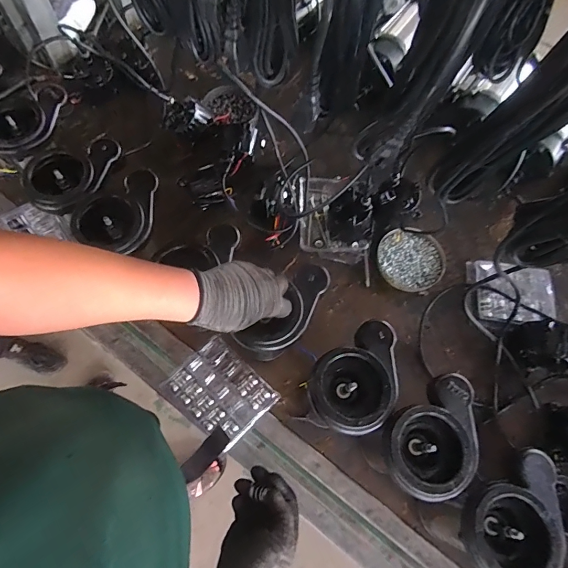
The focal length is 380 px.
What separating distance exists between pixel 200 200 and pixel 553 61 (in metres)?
0.611

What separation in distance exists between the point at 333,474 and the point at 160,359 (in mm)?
375

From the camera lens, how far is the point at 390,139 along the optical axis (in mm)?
342

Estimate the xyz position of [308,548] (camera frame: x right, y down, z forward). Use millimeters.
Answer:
(85, 926, 1303)

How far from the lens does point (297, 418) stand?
26.68 inches

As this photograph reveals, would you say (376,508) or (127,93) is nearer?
(376,508)

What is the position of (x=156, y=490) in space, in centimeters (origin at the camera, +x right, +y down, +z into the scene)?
(-12.3, 19.9, 35.7)

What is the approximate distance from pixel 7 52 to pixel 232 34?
3.271 ft

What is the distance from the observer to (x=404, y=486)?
0.496 m

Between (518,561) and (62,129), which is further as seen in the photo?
(62,129)

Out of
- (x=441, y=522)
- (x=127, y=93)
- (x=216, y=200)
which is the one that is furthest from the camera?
(x=127, y=93)

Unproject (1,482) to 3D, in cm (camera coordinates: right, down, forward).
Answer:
(-18.1, 12.7, 23.5)

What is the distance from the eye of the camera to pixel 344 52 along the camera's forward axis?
0.392 meters

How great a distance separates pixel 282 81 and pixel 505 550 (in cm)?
68.7

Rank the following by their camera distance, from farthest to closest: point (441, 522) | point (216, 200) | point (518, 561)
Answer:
point (216, 200) > point (441, 522) > point (518, 561)

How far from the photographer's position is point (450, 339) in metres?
0.768

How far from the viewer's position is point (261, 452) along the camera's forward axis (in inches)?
25.63

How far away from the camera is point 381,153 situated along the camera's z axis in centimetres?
35.8

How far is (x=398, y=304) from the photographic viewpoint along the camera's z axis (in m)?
0.786

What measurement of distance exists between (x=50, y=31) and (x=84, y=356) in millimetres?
1044

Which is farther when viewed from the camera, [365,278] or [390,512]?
[365,278]

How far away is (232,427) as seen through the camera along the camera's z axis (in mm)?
642

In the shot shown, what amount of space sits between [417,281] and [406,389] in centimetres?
22.7
